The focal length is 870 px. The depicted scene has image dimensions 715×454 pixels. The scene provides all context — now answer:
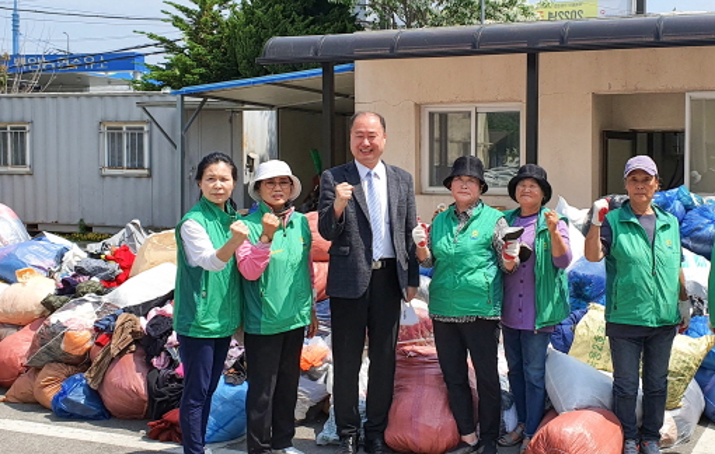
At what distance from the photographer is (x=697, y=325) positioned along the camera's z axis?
5863 millimetres

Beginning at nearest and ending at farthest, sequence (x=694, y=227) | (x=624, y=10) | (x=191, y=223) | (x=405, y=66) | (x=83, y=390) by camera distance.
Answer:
(x=191, y=223), (x=83, y=390), (x=694, y=227), (x=405, y=66), (x=624, y=10)

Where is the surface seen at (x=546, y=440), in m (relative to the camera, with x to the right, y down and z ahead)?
(0.96, 1.09, 4.44)

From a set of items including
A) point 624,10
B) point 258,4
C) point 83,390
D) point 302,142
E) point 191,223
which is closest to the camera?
point 191,223

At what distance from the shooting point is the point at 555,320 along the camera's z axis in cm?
474

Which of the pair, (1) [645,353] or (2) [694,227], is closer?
(1) [645,353]

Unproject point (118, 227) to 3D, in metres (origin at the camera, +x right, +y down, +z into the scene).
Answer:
(-4.48, 0.01, 16.45)

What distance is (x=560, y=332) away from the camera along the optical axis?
607 cm

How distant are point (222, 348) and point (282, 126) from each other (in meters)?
11.4

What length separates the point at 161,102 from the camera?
614 inches

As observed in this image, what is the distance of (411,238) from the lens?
4.82m

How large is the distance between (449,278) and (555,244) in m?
0.60

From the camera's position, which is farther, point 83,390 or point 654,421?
point 83,390

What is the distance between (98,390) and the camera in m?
5.77

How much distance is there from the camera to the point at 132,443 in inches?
207

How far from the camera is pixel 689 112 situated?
342 inches

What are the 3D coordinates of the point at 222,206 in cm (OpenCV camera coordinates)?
(-72, -11, 468)

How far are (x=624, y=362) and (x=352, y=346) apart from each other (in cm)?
146

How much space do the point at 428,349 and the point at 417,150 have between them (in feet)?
15.2

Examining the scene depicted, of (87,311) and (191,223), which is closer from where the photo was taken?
(191,223)

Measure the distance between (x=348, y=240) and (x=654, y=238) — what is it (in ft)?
5.31

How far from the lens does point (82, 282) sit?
23.0 ft

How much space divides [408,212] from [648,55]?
493 centimetres
